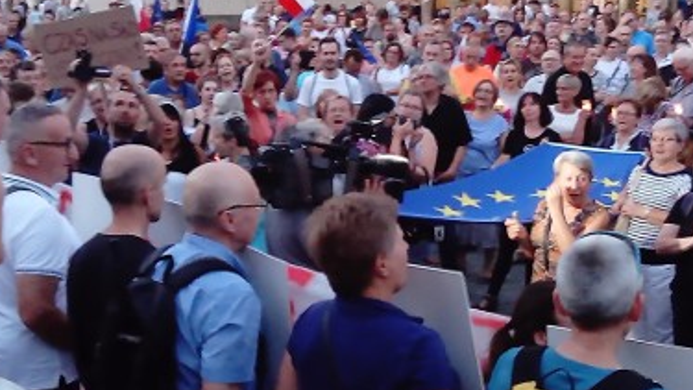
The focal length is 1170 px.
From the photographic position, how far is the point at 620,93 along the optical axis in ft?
38.1

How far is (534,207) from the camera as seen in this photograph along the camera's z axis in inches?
318

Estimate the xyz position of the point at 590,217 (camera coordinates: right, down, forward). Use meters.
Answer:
(1.34, 0.12, 6.35)

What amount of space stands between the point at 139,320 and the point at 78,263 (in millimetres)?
387

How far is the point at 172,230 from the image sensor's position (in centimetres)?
552

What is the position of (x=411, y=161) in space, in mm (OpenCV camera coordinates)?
(465, -237, 8327)

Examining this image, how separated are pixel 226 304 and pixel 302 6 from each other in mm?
15065

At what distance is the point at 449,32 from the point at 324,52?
8629mm

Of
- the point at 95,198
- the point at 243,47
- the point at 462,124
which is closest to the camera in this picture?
the point at 95,198

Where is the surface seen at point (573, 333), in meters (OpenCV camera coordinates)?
(0.60, 0.36, 3.02)

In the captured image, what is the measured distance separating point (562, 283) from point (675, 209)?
3.46 meters

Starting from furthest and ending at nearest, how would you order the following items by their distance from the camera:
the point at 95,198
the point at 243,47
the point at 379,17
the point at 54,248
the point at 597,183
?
the point at 379,17 → the point at 243,47 → the point at 597,183 → the point at 95,198 → the point at 54,248

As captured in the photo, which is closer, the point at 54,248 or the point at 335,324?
the point at 335,324

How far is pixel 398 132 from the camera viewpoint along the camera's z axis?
8.46 meters

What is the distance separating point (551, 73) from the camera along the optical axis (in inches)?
425

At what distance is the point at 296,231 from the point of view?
5.62 metres

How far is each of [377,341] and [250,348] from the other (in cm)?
48

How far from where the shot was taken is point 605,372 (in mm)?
2883

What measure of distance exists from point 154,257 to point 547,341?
1249 mm

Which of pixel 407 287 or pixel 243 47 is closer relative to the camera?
pixel 407 287

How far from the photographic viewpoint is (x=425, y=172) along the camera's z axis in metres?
8.41

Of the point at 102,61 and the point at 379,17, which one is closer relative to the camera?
the point at 102,61

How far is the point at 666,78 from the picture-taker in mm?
13120
